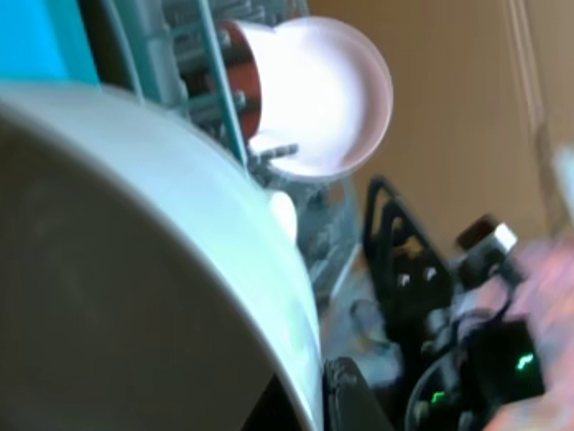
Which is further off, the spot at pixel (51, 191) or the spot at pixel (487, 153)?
the spot at pixel (487, 153)

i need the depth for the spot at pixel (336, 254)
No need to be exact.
0.74 meters

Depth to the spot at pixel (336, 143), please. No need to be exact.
0.64 meters

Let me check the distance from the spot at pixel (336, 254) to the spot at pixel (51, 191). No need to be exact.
0.64 meters

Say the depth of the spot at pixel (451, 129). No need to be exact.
0.97 meters

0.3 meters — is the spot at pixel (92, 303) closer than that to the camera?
yep

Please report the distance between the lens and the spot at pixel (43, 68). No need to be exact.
0.35 meters

